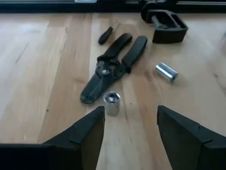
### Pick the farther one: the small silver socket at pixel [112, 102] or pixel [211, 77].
pixel [211, 77]

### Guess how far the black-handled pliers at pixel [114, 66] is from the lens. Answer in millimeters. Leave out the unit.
207

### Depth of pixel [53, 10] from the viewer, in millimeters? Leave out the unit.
352

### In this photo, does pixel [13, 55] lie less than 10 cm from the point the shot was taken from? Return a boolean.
false

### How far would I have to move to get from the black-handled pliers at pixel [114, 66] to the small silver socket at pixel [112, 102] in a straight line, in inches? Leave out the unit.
2.7

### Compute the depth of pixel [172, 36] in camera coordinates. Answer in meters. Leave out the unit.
0.256

